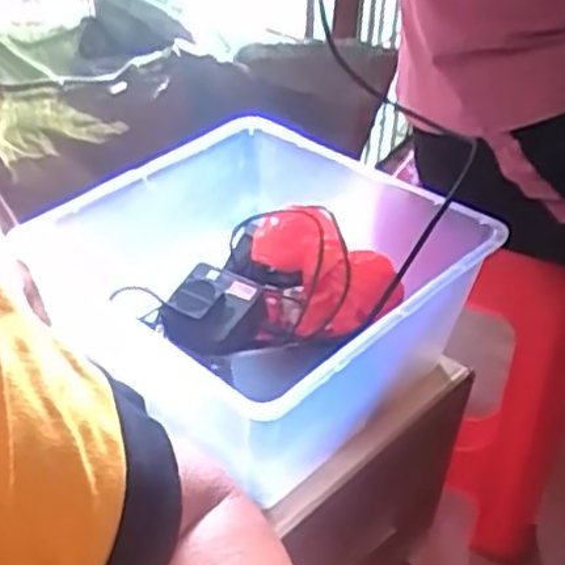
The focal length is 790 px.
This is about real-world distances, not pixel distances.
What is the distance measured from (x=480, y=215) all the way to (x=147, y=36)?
686mm

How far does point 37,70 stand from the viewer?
1.20 meters

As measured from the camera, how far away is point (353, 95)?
3.523ft

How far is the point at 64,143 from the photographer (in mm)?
1137

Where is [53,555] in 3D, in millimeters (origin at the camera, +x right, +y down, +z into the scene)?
(-66, 77, 216)

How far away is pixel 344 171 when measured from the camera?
77.6 centimetres

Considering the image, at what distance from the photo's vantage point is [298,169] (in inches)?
31.55

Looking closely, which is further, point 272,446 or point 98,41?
point 98,41

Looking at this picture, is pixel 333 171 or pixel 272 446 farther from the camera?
pixel 333 171

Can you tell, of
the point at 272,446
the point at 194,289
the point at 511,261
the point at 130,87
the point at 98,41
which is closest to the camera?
the point at 272,446

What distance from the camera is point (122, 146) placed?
1166 millimetres

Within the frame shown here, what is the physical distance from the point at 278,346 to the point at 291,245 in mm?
97

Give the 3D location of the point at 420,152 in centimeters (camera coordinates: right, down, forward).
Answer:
(17.6, -16.4, 107.3)

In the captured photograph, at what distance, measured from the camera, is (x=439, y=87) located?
2.810 ft

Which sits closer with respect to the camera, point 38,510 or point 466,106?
point 38,510

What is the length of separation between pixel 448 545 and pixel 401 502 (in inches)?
16.00

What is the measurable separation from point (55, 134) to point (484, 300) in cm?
61.2

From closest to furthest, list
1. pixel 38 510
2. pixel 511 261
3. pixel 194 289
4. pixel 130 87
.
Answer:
pixel 38 510, pixel 194 289, pixel 511 261, pixel 130 87

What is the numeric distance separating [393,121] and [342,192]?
3.200 ft

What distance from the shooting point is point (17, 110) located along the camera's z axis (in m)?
1.05

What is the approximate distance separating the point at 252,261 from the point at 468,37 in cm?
29.3

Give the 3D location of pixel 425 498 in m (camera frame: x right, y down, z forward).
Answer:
(0.148, 0.224, 0.811)

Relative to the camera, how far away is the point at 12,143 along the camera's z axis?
1.09 m
